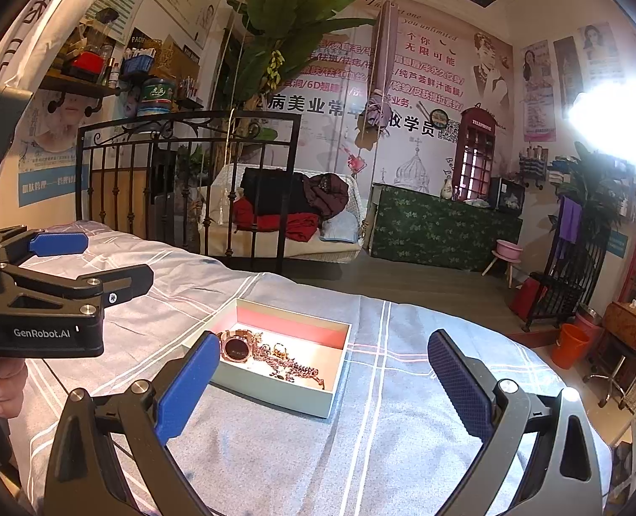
Depth estimate for pixel (x=436, y=54), please. Somewhere near 7.3 ft.
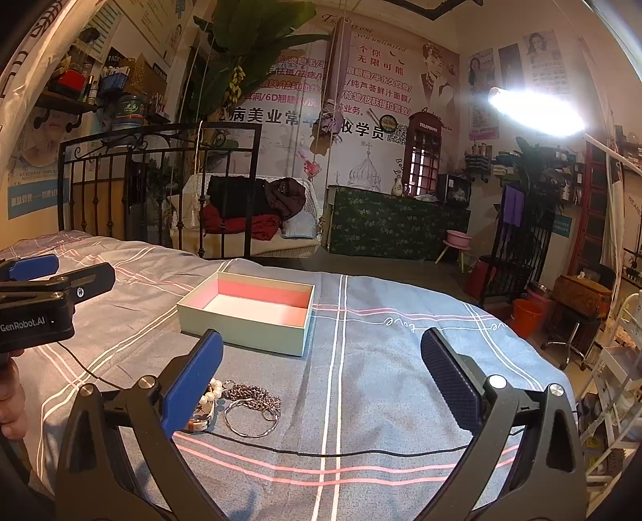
Depth estimate for pixel (x=190, y=393), please. Somewhere near 0.2 ft.
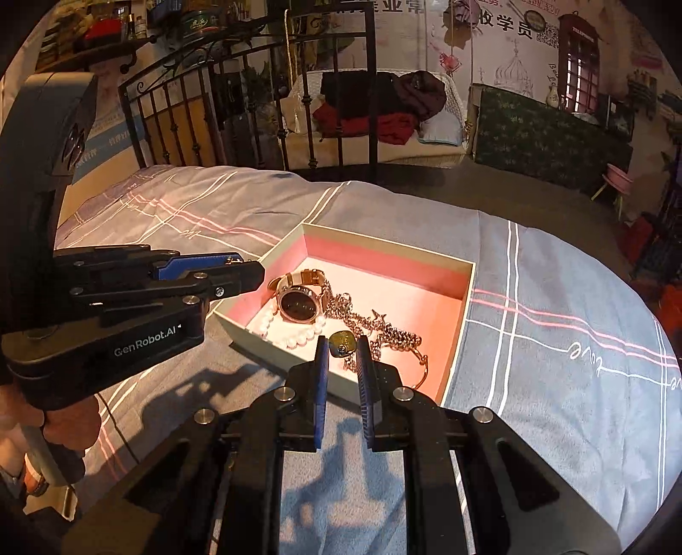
Depth estimate for pixel (x=217, y=242), please. Somewhere near 1.3 ft.
